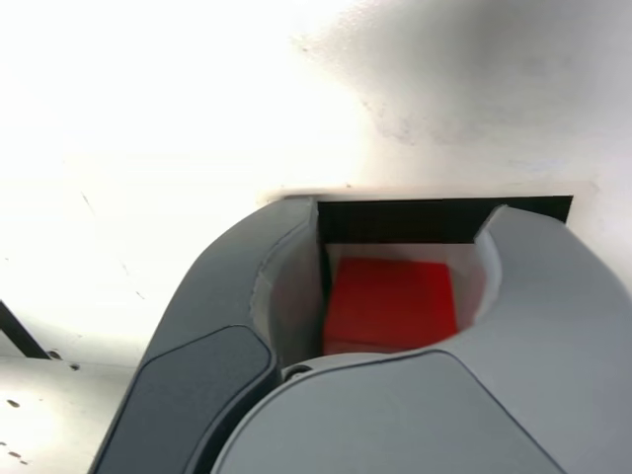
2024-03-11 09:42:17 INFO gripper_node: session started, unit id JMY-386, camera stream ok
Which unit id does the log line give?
JMY-386
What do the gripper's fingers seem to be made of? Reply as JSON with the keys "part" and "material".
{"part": "gripper fingers", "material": "plastic"}
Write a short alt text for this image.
Grey robot gripper around a red block
The point at (504, 145) — depth?
approximately 4.4 in
How much distance separates the camera from the point at (109, 330)?
approximately 8.2 in
the depth at the red cube at (390, 301)?
approximately 5.0 in
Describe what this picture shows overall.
A grey gripper reaches in from the bottom of the view, with a red block between its two fingers. Behind it is a bright, scuffed white surface with a dark rectangular area in it. Part of the scene is washed out by glare.
For this image, determine the depth of the point at (296, 398).
approximately 2.3 in
